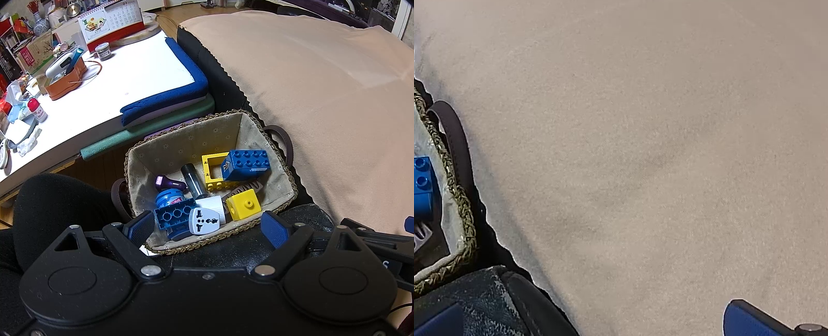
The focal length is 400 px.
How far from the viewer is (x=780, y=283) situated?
0.186 m

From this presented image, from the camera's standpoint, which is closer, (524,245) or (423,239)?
(524,245)

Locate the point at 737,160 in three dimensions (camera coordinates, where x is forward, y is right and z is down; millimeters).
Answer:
(222, 65, -5)

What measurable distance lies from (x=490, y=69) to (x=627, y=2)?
117mm

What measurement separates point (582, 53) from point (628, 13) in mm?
56

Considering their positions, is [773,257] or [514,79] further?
[514,79]

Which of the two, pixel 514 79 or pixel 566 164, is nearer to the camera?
pixel 566 164

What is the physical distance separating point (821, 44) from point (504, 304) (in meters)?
0.294

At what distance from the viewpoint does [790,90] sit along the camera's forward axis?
253 mm

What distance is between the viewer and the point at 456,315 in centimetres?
10.3

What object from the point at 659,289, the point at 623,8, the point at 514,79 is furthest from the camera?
the point at 623,8

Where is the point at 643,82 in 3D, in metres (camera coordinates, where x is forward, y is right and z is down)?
(0.251, 0.014, -0.054)

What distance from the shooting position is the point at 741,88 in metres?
0.250

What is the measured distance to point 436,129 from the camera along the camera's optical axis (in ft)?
0.925

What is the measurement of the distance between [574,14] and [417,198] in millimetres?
178

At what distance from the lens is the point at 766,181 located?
0.707 ft

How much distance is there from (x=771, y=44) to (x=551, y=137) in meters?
0.175

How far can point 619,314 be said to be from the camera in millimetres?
193

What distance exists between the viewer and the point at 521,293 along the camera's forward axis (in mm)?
209

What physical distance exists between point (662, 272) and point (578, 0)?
21.7cm

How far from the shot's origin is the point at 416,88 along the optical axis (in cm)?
29.9

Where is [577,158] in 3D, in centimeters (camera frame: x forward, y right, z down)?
(22.8, -2.4, -0.5)

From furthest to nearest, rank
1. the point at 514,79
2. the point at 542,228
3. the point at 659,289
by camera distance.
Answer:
the point at 514,79 > the point at 542,228 > the point at 659,289
